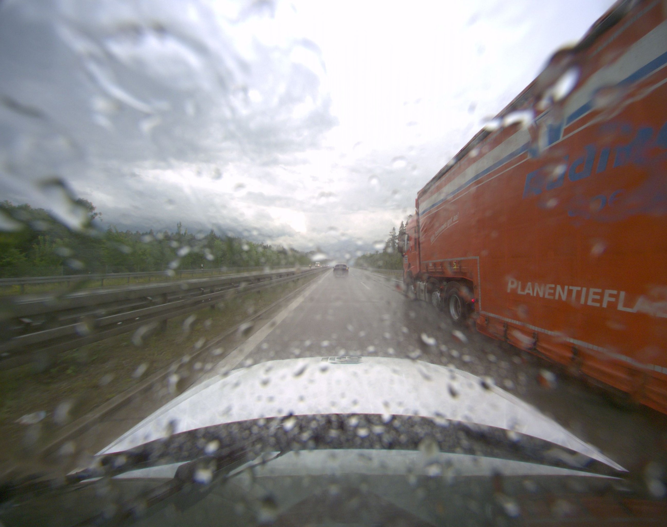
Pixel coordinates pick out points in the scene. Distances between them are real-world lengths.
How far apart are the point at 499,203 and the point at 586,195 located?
1.45m

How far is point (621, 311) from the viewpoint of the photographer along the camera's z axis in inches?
98.4

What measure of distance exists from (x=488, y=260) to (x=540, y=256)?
1.11 meters

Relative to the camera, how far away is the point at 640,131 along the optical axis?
7.59 ft

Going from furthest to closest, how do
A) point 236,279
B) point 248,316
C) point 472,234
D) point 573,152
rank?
1. point 236,279
2. point 248,316
3. point 472,234
4. point 573,152

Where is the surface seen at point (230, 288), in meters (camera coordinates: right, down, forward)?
(-3.89, 0.95, 9.04)

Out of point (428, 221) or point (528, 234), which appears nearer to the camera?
point (528, 234)

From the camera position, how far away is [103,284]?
695 inches

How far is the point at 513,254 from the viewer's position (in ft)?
13.2

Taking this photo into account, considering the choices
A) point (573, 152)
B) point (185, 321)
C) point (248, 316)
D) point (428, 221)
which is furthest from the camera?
point (428, 221)

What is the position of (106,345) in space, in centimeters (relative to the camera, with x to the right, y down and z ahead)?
(-380, 135, 409)

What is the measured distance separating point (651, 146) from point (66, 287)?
2349 centimetres

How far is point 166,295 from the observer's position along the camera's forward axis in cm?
535

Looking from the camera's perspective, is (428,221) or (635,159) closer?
(635,159)

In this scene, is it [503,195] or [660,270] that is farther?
[503,195]

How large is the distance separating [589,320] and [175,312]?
6.70m

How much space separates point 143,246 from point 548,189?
30111 mm

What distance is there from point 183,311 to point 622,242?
6.99 m

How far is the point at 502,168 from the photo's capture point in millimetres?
4233

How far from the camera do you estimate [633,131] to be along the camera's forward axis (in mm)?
2406

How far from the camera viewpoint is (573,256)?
303 centimetres

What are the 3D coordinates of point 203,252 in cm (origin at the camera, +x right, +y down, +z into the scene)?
(-1858, -124, 3454)

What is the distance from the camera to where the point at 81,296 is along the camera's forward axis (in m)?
3.42
